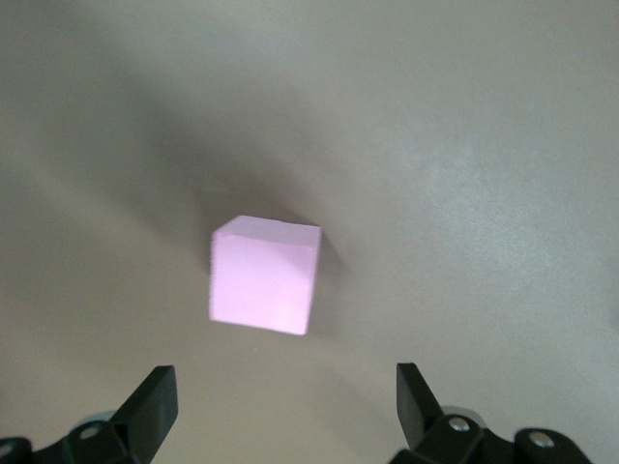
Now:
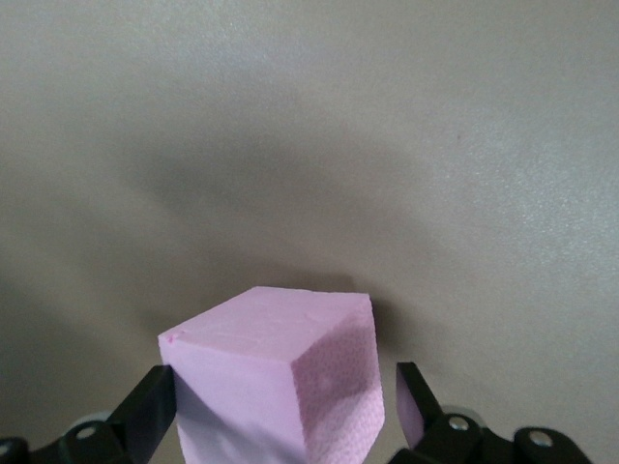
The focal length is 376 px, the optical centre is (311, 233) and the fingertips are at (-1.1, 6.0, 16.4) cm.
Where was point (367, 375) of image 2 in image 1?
[310, 275]
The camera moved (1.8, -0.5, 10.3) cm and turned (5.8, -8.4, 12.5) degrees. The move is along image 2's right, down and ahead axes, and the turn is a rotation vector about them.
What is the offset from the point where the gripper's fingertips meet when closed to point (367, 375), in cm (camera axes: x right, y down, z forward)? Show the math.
Same point in image 1: (310, 275)
Lens distortion: small
Without the rotation = (310, 275) rotated by (-5.8, 8.4, -12.5) degrees = (379, 308)
Disparity in y = 308 − 375 = -67 px
Pixels from centre = 308 − 233 = 75 px
Depth = (focal length × move down − pixels from centre × move ahead) / disparity = (376 × (-0.5) − 75 × 10.3) / (-67) = (-188 − 772.5) / (-67) = -960.5 / (-67) = 14.3 cm
Right of the camera = (x − centre x) × depth / focal length = (367 − 311) × 14.3 / 376 = 2.1 cm
Down from the camera = (y − centre y) × depth / focal length = (375 − 233) × 14.3 / 376 = 5.4 cm
From the fingertips = (right, down, depth) − fingertips = (2.1, 5.4, 14.3) − (-1.1, 6.0, 16.4) = (3.2, -0.6, -2.1) cm
Between the fingers? maybe
